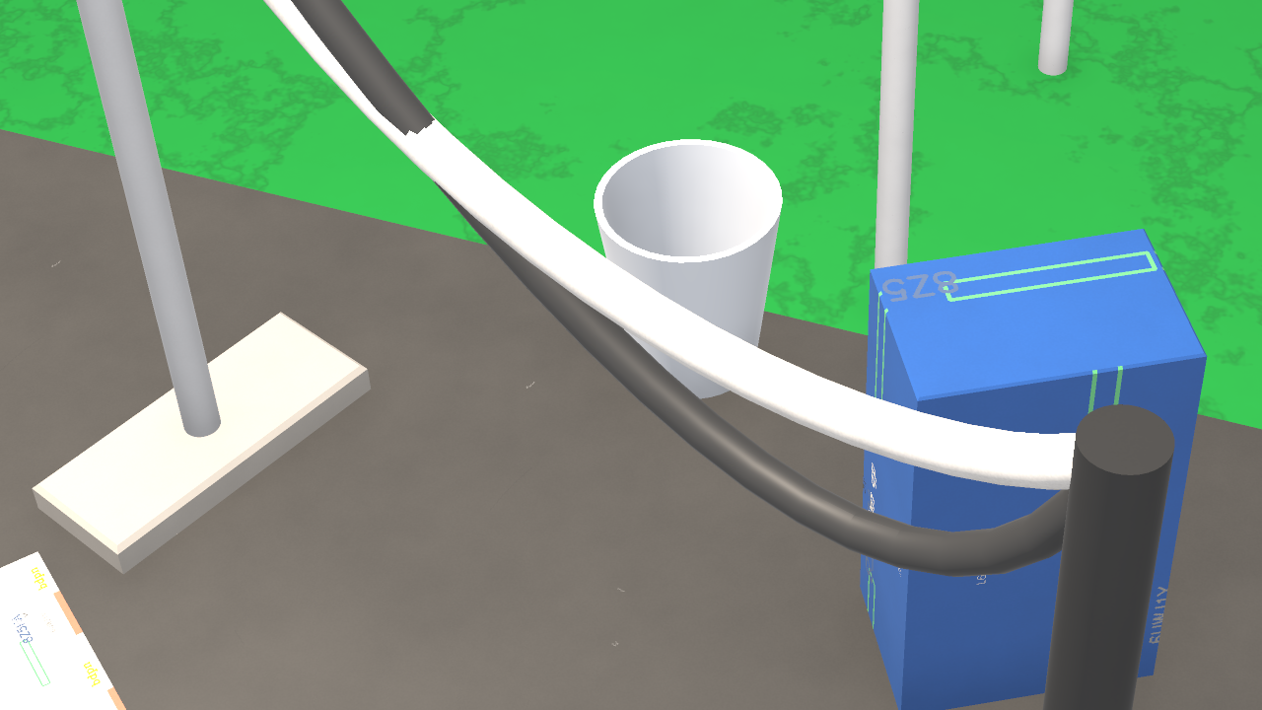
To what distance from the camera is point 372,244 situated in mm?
1012

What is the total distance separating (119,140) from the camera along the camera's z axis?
814 millimetres

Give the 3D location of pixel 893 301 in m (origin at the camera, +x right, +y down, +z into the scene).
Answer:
(0.081, -0.017, 0.747)

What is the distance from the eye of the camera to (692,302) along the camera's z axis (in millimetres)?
892

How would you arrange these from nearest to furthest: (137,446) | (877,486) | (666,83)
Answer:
(877,486) → (137,446) → (666,83)

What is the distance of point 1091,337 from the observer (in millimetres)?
731

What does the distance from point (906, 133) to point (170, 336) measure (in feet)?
3.898

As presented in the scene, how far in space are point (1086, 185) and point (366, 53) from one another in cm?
163.4

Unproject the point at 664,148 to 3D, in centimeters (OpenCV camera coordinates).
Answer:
(1.3, -7.9, 92.1)

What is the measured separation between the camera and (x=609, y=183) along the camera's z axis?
910 mm

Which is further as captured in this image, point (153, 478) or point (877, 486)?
point (153, 478)

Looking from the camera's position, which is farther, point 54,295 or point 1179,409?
point 54,295

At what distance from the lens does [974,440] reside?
58.3 centimetres

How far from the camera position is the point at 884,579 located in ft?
2.671

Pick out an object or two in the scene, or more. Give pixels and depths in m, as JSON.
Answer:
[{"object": "cup", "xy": [694, 220], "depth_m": 0.942}]

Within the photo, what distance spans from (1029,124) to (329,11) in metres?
1.693

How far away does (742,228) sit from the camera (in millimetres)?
933

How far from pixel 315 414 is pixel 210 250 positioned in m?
0.122
